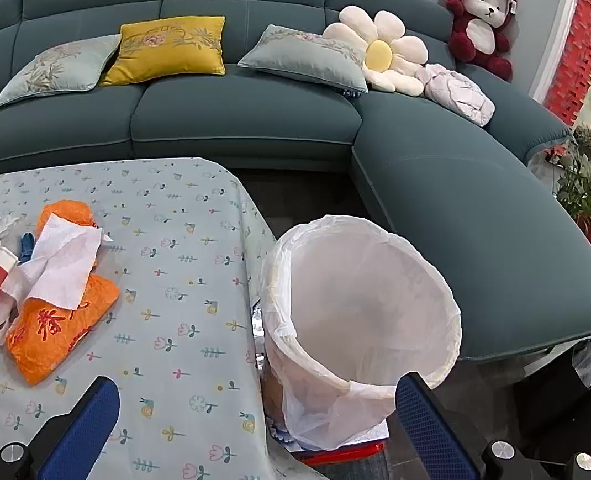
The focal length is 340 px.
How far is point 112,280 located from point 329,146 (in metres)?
0.825

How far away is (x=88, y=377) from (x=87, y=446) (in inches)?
10.29

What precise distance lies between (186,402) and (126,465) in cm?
8.5

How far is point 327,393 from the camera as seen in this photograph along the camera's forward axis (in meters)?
0.312

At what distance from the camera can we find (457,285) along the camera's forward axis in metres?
0.591

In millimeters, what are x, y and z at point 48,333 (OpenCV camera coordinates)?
(-247, 88, 271)

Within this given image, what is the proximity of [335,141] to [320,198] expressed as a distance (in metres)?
0.320

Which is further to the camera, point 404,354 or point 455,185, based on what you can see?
point 455,185

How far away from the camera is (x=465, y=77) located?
139.8cm

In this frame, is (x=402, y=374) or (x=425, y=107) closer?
(x=402, y=374)

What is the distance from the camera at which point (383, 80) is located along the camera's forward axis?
1281 mm

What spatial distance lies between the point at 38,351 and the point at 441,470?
35.1cm

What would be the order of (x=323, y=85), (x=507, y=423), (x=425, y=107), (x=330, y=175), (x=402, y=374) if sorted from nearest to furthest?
(x=402, y=374)
(x=507, y=423)
(x=323, y=85)
(x=425, y=107)
(x=330, y=175)

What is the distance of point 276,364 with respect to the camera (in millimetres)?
343

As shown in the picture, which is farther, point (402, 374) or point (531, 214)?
point (531, 214)

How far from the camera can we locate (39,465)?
0.050 metres

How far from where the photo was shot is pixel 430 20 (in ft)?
4.577

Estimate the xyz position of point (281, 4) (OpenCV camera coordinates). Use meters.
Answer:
(-0.030, -1.058, 1.269)

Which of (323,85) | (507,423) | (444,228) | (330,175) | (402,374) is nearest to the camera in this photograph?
(402,374)

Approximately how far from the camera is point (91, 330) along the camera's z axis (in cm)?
31.4

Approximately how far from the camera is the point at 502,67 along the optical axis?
1.415 metres

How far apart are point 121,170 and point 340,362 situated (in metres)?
0.498

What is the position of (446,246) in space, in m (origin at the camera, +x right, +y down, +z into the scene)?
(0.303, 0.006, 0.644)
